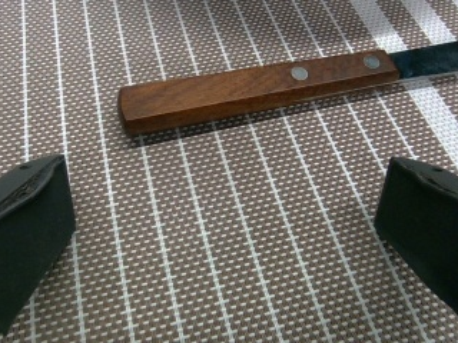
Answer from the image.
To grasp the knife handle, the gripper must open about 15 millimetres.
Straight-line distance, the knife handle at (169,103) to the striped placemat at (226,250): 49 millimetres.
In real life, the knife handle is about 99 millimetres long.
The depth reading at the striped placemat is 92 millimetres.
